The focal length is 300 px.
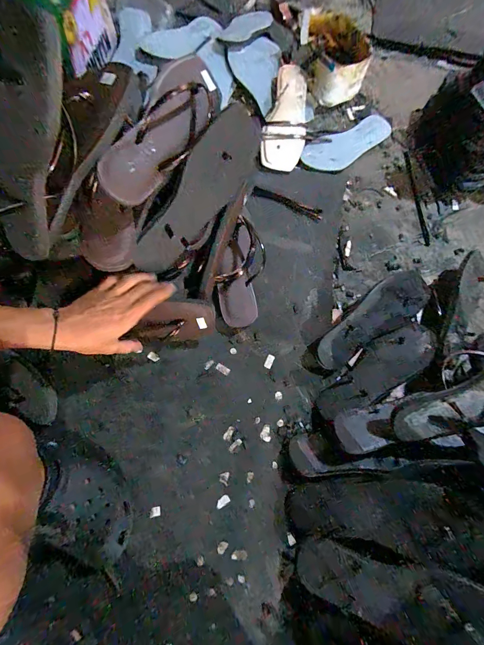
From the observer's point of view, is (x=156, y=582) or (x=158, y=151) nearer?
(x=158, y=151)

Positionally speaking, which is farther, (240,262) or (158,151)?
(240,262)

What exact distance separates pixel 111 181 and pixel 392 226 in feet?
1.828

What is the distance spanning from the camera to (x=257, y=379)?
53.0cm

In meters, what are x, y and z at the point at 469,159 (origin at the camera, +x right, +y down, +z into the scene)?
(0.473, -0.338, 0.628)

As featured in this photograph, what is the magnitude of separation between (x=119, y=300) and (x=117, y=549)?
35.4cm

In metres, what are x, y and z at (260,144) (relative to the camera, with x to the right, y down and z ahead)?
(0.039, -0.382, 0.647)

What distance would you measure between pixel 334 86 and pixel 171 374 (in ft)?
2.386

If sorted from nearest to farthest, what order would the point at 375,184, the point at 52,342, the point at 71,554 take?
the point at 52,342
the point at 71,554
the point at 375,184

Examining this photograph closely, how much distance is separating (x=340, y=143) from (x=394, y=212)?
0.208 m

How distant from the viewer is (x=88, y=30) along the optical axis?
0.629 m

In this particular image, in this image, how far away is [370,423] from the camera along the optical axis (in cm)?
45.6

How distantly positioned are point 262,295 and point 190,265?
13.8 centimetres

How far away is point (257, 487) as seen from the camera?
18.79 inches

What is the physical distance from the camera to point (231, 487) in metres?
0.475

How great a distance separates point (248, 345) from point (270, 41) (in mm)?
783

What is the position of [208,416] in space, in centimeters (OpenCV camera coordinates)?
(-5.7, 15.9, 51.1)

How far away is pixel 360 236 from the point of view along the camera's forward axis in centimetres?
63.5

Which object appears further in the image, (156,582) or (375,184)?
(375,184)

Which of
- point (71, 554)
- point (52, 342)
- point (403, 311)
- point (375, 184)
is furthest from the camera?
point (375, 184)

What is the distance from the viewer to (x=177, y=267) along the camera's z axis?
491 mm

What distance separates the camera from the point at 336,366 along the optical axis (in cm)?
53.0

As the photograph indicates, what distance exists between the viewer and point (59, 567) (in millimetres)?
404
